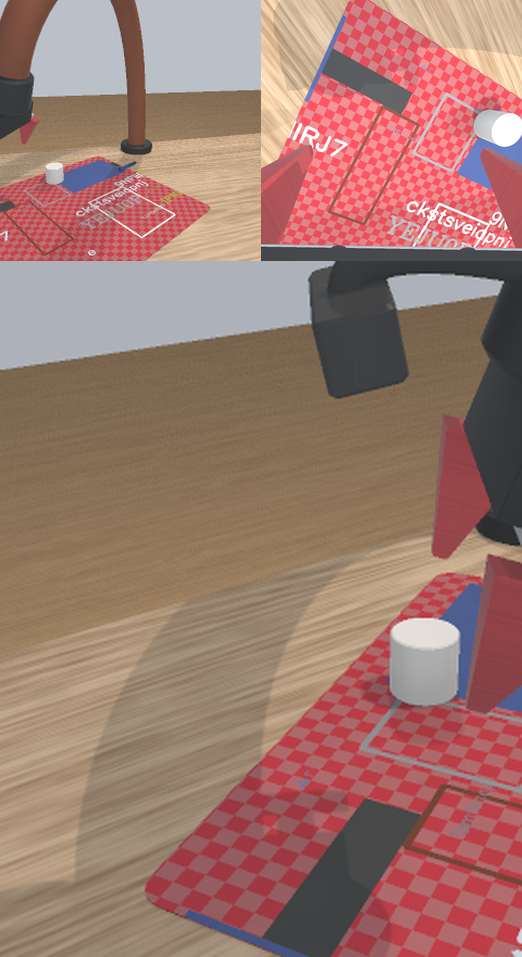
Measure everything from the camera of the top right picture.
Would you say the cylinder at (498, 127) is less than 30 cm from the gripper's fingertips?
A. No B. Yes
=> B
